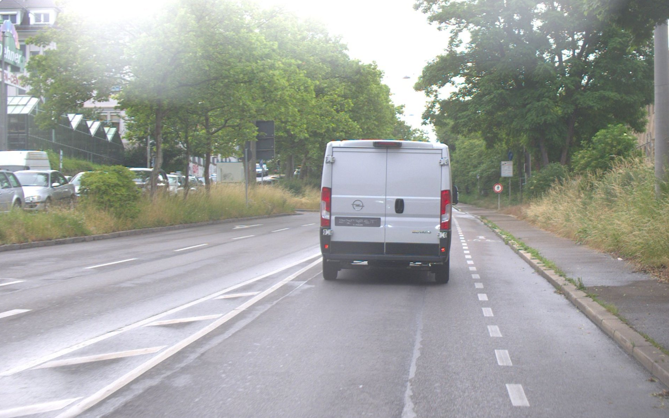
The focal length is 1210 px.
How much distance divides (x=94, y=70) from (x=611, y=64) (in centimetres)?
2592

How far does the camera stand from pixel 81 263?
21.9m

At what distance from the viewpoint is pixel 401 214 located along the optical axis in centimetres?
1790

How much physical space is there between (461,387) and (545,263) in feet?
45.7

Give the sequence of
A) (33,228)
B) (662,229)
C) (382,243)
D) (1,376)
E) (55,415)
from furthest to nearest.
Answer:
(33,228), (662,229), (382,243), (1,376), (55,415)

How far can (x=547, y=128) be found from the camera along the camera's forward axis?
189ft

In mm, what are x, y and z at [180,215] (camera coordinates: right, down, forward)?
(-5294, 222, 41367)

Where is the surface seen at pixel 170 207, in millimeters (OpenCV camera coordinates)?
(-5522, -61, 40727)

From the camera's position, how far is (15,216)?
2844cm

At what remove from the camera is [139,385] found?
28.9 ft

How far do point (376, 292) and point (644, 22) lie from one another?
5706 millimetres

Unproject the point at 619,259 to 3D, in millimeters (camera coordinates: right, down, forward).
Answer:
(5379, 953, 22770)

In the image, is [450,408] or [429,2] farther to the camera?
[429,2]

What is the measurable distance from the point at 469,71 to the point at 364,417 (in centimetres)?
5275

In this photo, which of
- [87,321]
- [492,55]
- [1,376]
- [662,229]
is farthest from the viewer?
[492,55]

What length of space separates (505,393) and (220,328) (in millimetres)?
4230

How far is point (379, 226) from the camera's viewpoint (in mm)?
17992

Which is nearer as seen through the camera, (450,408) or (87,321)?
(450,408)

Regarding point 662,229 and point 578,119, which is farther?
point 578,119

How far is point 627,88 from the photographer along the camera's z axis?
185 ft

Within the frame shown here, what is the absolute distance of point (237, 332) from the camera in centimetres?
1208

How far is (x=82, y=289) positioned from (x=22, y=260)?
245 inches

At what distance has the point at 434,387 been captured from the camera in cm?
898
